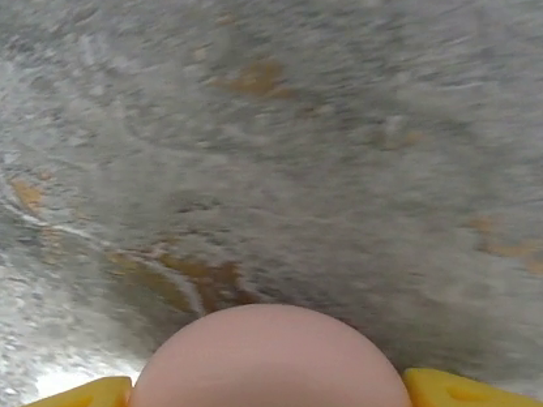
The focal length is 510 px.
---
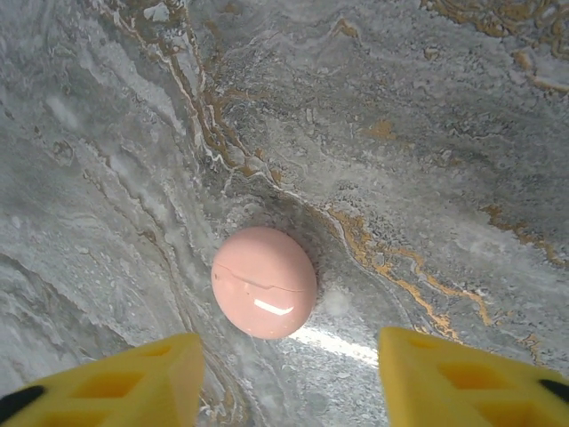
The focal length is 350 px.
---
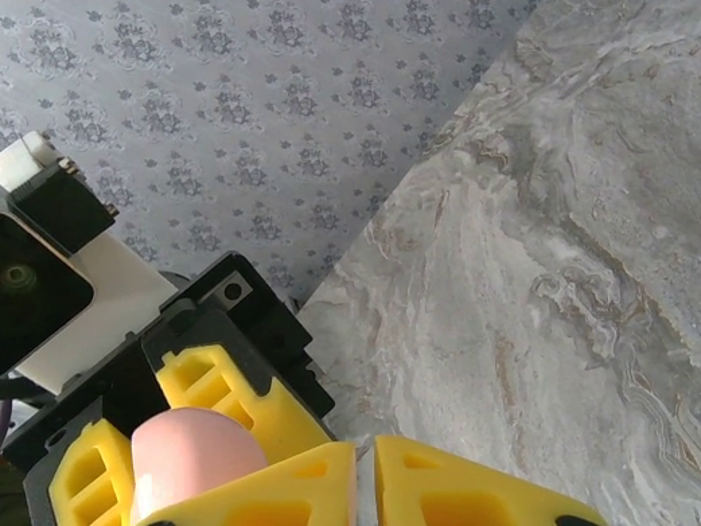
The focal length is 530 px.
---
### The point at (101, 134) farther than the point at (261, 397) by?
Roughly 50.7 cm farther from the camera.

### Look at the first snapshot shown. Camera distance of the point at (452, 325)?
Looks like 9.6 cm.

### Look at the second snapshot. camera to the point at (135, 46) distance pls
Around 17.5 cm.

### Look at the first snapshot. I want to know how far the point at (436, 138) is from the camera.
The point at (436, 138) sits about 8.7 cm away.

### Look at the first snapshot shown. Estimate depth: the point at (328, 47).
The point at (328, 47) sits about 8.4 cm away.

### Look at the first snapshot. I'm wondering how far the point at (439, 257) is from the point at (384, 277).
It's about 1.0 cm.

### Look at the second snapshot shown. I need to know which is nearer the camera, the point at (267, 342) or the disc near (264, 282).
The disc near (264, 282) is the nearer one.

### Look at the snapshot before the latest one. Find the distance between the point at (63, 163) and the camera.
The camera is 22.5 cm from the point at (63, 163).

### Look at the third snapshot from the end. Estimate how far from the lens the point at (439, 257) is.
Depth: 9.3 cm.

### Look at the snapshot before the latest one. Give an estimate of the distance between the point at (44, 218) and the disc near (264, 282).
About 20.1 cm, straight-line.

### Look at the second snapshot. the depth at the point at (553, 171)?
I'd say 10.6 cm.

